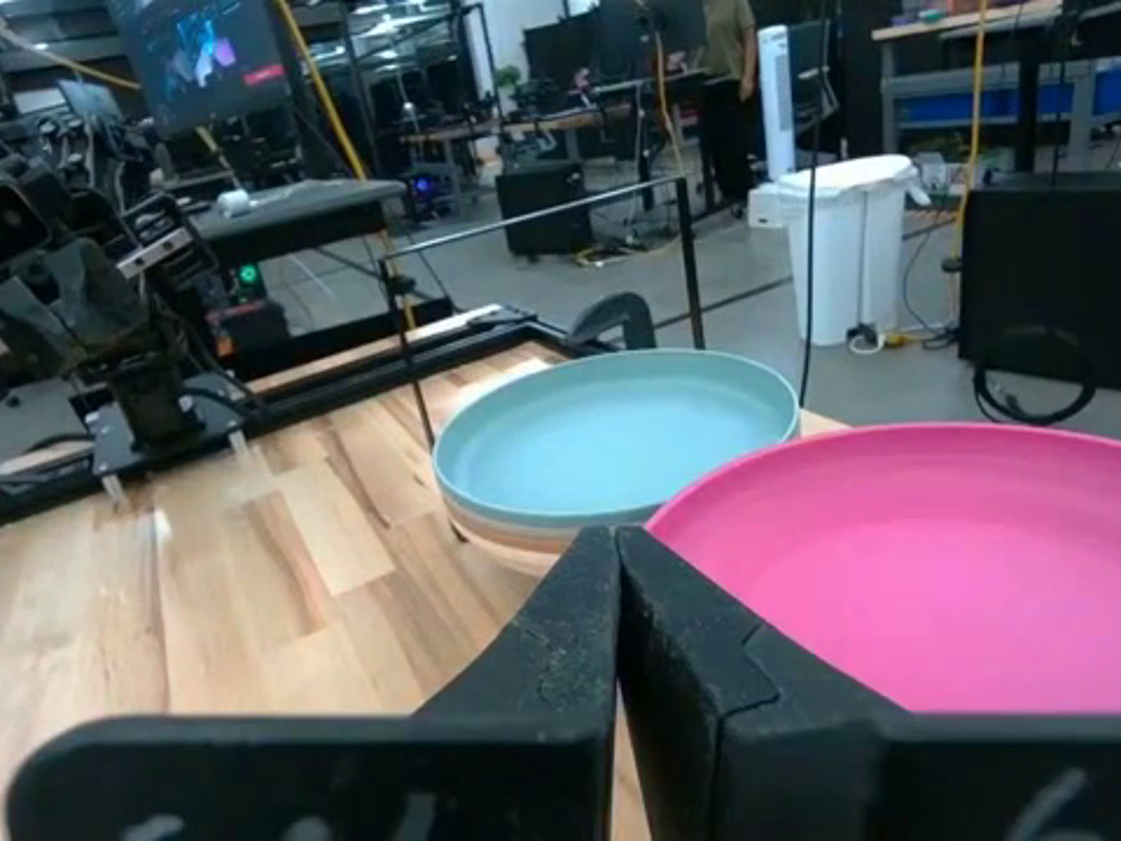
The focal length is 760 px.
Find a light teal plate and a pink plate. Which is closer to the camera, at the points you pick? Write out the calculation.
Light teal plate: at (578, 447), depth ~ 44.3 cm
Pink plate: at (1017, 571), depth ~ 26.5 cm
Comparison: 26.5 < 44.3
Closer to the camera: pink plate
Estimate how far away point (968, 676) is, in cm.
24.1
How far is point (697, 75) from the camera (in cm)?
444.3
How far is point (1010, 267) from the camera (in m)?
2.229
